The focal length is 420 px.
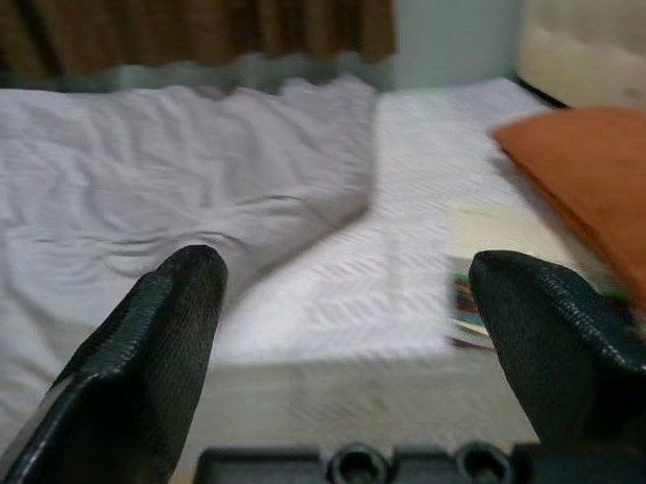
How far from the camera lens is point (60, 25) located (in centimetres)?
105.8

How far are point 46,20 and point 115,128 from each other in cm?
35.9

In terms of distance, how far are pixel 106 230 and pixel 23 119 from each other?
0.649 m

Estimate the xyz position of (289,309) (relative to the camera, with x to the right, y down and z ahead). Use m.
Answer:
(-0.040, 0.081, 0.511)

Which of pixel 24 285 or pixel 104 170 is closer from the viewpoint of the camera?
pixel 24 285

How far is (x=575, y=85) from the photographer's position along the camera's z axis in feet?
2.953

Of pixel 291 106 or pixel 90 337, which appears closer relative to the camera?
pixel 90 337

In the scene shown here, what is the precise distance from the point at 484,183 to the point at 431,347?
14.94 inches

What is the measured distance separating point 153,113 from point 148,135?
0.132 metres

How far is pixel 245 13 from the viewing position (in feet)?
3.504

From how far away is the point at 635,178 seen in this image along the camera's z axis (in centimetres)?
49.6

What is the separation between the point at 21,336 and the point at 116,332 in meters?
0.478

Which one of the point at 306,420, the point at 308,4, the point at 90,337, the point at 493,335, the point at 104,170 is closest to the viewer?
the point at 90,337

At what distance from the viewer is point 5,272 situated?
1.593ft

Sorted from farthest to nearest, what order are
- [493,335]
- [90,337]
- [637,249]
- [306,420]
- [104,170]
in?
[104,170] → [306,420] → [637,249] → [493,335] → [90,337]

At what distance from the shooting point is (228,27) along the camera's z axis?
1.039 metres

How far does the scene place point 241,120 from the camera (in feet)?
3.281

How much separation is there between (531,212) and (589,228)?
0.447ft

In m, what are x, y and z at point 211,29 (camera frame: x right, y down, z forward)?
(-0.271, -0.515, 1.009)

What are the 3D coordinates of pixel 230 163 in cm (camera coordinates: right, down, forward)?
(-17.3, -14.7, 78.6)

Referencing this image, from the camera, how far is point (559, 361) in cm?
6.9

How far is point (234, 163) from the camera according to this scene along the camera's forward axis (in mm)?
789
